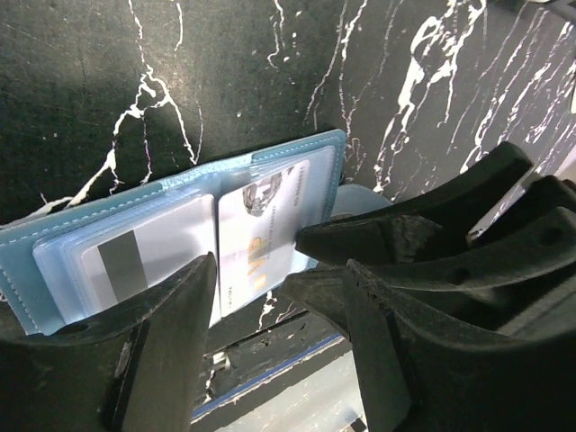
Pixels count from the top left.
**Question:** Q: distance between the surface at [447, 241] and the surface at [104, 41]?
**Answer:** roughly 17.6 centimeters

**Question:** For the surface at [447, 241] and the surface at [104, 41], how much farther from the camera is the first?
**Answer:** roughly 8.7 centimeters

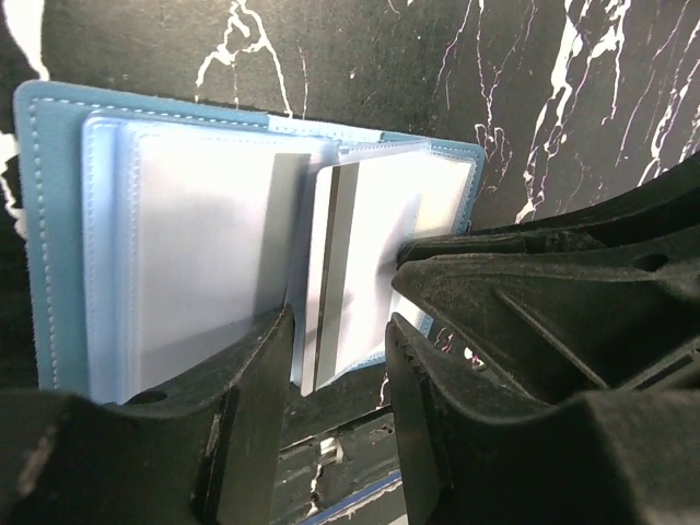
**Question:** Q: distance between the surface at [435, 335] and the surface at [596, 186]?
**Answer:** roughly 13.7 centimeters

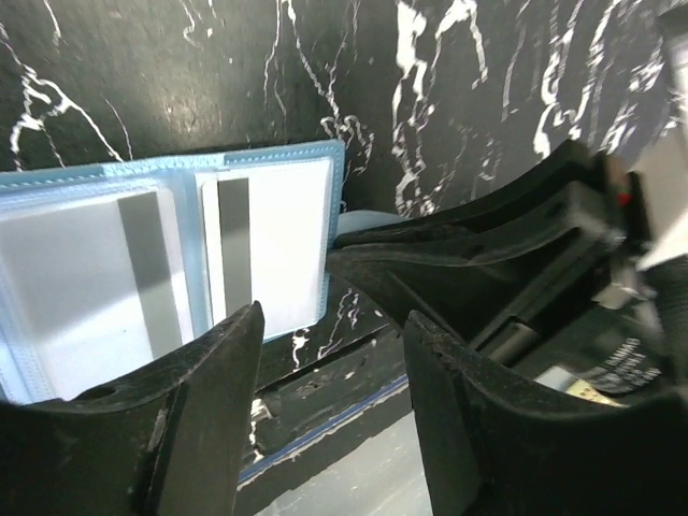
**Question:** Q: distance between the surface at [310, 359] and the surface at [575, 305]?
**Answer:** roughly 16.0 centimeters

